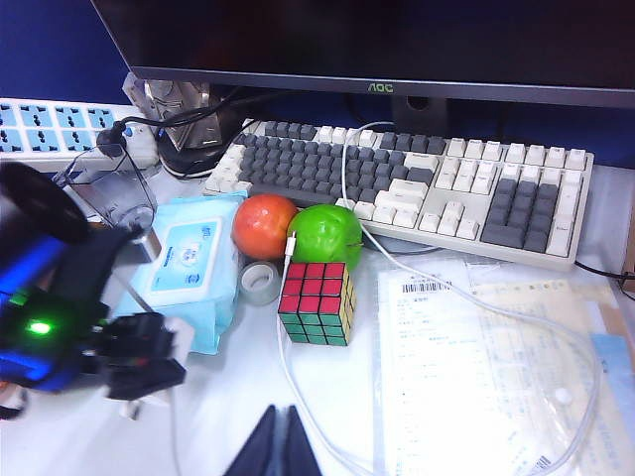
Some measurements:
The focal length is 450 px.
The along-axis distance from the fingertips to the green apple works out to 31.6 centimetres.
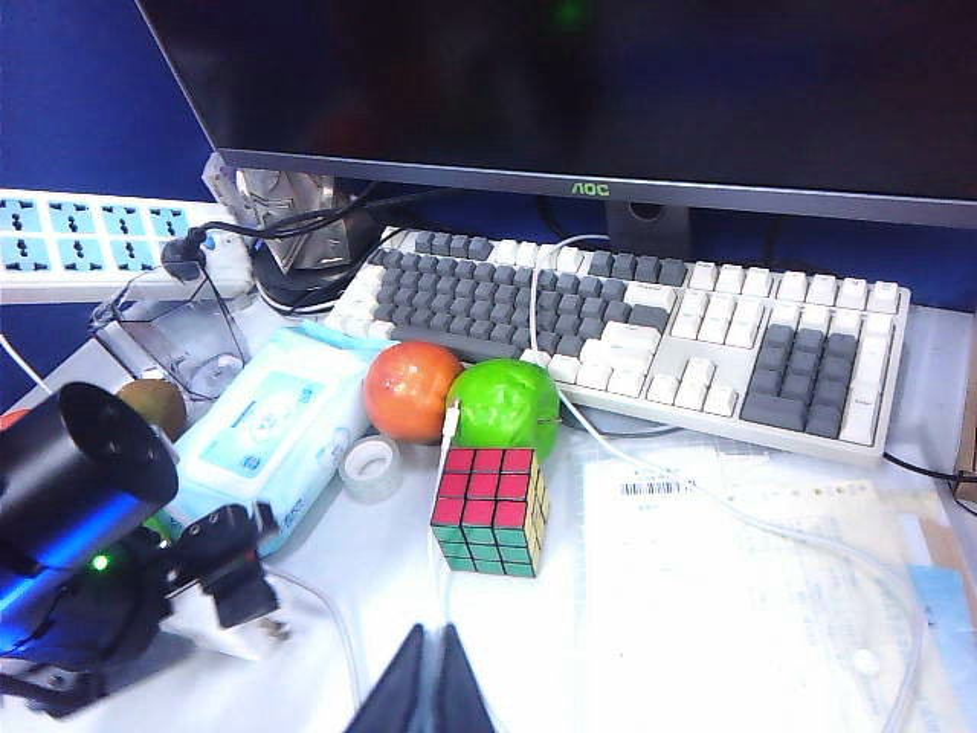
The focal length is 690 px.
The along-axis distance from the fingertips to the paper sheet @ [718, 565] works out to 22.8 centimetres.
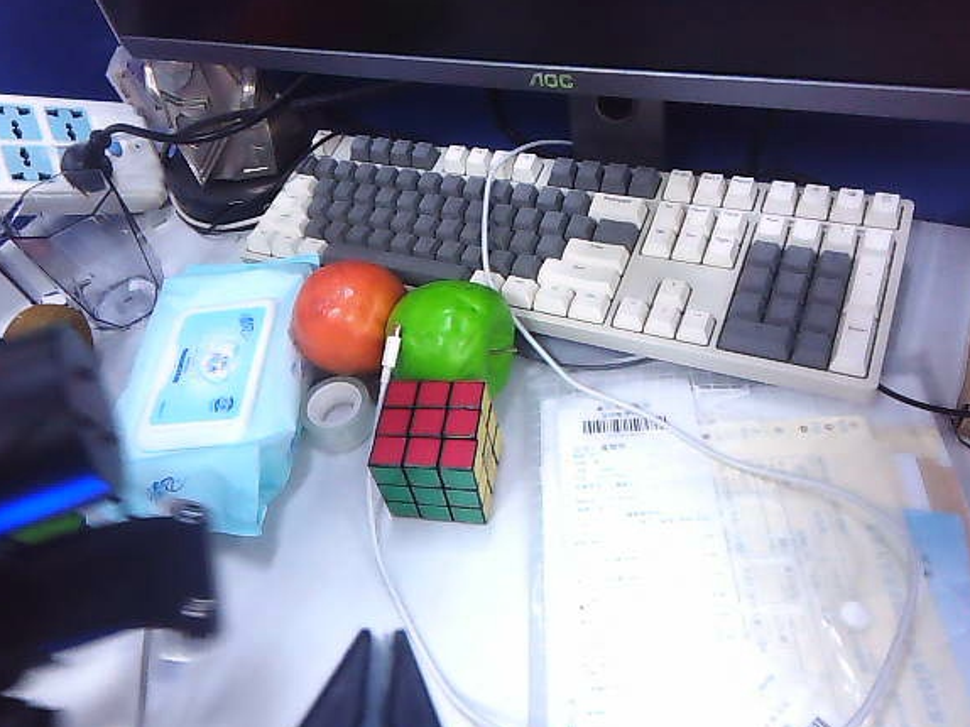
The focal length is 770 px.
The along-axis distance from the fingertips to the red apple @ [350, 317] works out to 35.0 centimetres.
